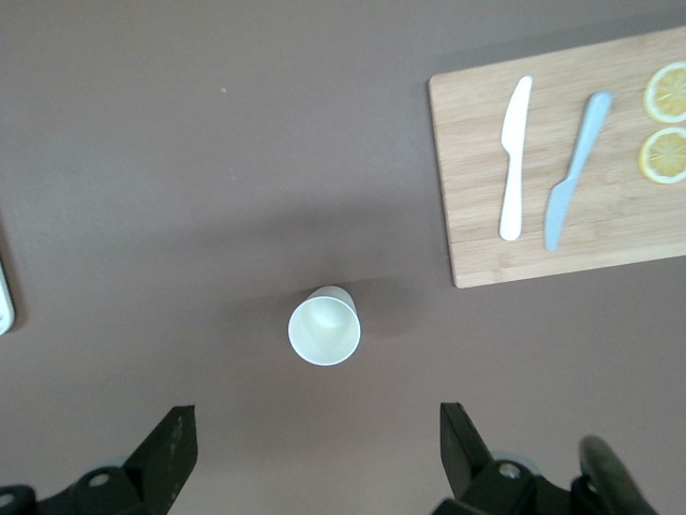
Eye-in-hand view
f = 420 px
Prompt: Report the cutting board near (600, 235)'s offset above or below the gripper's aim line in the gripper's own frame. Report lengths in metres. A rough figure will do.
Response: up: 0.05

